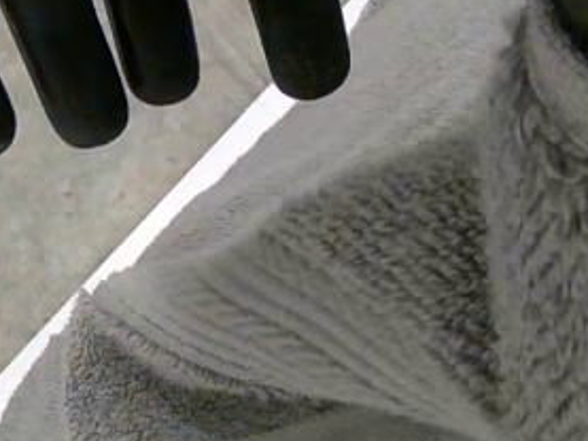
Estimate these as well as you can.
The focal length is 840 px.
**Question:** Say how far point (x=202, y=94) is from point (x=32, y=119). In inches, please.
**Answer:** 4.8 inches

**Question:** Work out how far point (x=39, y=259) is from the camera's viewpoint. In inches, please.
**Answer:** 21.8 inches

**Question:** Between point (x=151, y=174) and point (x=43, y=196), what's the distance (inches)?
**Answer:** 3.0 inches

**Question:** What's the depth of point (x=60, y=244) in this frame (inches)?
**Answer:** 22.0 inches

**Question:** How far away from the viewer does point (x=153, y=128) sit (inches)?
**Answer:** 23.0 inches

